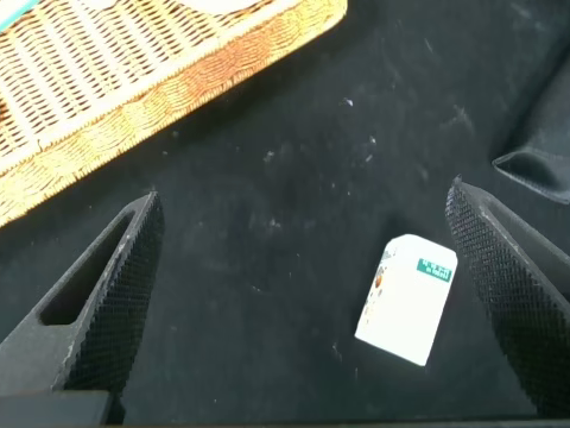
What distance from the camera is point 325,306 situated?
0.953ft

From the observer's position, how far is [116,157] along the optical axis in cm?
30.1

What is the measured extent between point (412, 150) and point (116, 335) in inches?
11.27

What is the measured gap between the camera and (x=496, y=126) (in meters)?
0.327

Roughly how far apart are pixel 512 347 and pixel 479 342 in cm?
23.0

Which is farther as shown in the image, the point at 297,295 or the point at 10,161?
the point at 297,295

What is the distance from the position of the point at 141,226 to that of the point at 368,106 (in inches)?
10.51

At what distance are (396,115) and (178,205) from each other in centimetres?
19.2

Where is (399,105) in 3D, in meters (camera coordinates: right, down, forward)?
(0.096, -0.091, 0.325)

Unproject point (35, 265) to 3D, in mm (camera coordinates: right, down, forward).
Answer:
(-188, 39, 282)

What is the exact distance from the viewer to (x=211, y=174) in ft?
0.995

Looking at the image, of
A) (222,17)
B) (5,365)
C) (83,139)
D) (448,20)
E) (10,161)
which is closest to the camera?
(5,365)

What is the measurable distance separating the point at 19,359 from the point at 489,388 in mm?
316

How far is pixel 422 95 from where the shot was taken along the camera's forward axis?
0.328 meters

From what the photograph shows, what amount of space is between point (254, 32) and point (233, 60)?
26 mm

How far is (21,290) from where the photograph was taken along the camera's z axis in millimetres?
278

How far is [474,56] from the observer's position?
339 mm

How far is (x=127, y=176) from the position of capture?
29.8 cm

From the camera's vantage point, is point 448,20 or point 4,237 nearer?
point 4,237

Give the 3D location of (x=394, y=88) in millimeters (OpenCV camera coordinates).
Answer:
(93, -106, 327)

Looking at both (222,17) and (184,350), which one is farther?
(222,17)

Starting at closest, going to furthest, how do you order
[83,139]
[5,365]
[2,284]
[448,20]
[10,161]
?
1. [5,365]
2. [10,161]
3. [83,139]
4. [2,284]
5. [448,20]

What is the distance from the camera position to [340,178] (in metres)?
0.309
